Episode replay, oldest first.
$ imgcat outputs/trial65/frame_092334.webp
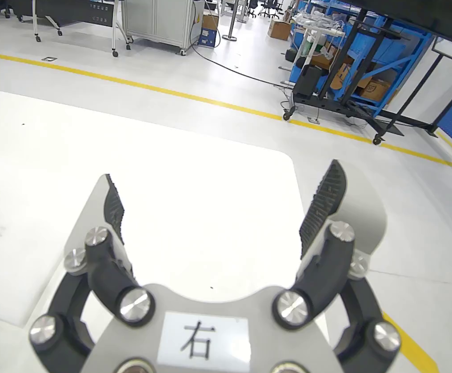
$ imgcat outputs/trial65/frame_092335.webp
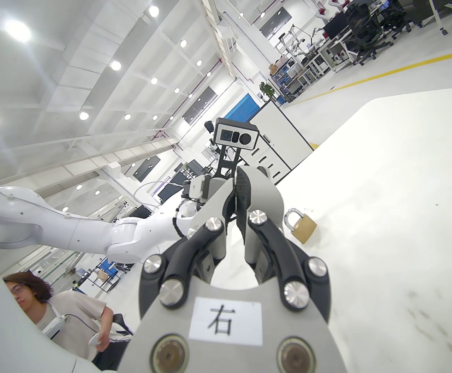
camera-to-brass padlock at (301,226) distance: 30 cm
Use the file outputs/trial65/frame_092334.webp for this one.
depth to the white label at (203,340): 6 cm
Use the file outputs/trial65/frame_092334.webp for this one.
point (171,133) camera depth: 52 cm
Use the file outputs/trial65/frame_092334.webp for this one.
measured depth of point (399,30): 210 cm
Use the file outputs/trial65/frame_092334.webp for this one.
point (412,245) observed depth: 138 cm
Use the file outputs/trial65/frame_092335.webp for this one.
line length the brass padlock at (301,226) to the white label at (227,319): 28 cm
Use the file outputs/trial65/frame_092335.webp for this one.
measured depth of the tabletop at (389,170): 26 cm
